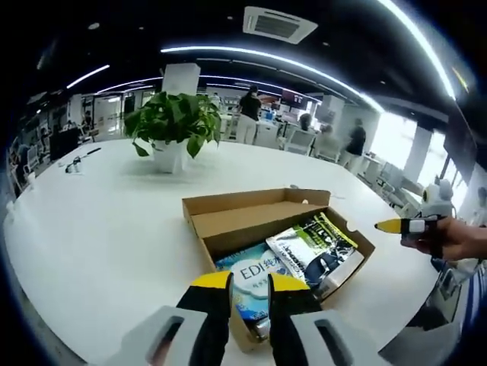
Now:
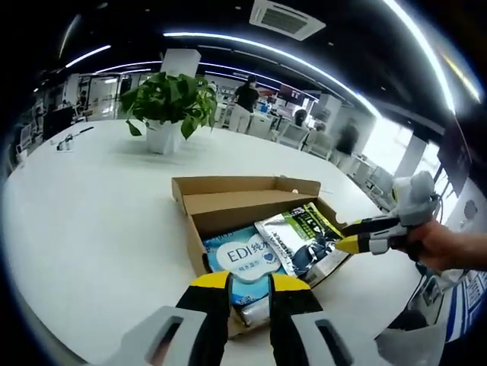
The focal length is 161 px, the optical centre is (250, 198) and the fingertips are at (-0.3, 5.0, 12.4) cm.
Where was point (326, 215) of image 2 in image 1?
[337, 224]
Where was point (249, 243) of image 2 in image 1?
[262, 260]
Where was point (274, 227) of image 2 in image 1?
[285, 242]
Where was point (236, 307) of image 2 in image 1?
[248, 321]
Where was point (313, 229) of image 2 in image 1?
[325, 240]
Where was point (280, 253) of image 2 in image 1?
[292, 267]
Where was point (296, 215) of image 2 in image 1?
[307, 227]
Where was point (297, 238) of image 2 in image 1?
[309, 250]
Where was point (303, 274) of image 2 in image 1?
[315, 286]
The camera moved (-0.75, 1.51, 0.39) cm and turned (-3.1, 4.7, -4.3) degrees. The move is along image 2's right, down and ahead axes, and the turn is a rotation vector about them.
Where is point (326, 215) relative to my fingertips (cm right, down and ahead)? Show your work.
Same point in image 1: (337, 224)
Lens distortion: too large to triangulate
Estimated depth: about 33.1 cm
Right of the camera: about 17.0 cm
Down from the camera: about 3.7 cm
From the fingertips = (right, down, depth) - fingertips = (17.0, 3.7, 33.1) - (-0.3, 5.0, 12.4) = (17.3, -1.3, 20.7) cm
Would closing now pinch that exact spot? no
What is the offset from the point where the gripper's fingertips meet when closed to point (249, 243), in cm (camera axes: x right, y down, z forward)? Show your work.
Same point in image 1: (262, 260)
Lens distortion: small
Corrected for the turn = (262, 260) rotated by (3.1, -4.7, 4.3) degrees = (244, 250)
Parallax in y = 250 - 243 = 7 px, too small to triangulate
Estimated depth: about 24.8 cm
Right of the camera: about -0.2 cm
Down from the camera: about 7.1 cm
From the fingertips = (right, down, depth) - fingertips = (-0.2, 7.1, 24.8) - (-0.3, 5.0, 12.4) = (0.1, 2.1, 12.4) cm
Would closing now pinch that exact spot? no
